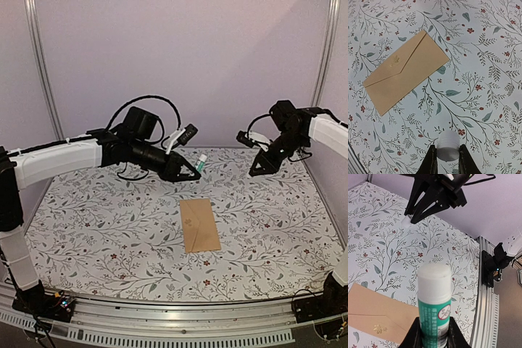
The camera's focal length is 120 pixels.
The direct distance between the small white cap at (448, 146) and the point at (505, 16) works out to 35.3 centimeters.
Along the camera's viewing axis, the small white cap at (448, 146) is 8.5 centimeters out.
From the lens, the point at (451, 37) is about 28.1 centimeters away.
Measured from the camera, the point at (505, 16) is 26.6 centimeters away.
By my estimate, the point at (392, 75) is 29.2 centimeters from the camera.
The image puts the point at (448, 16) at a depth of 28.9 centimeters.
Of the point at (491, 28) and the point at (355, 61), the one with the larger depth is the point at (355, 61).
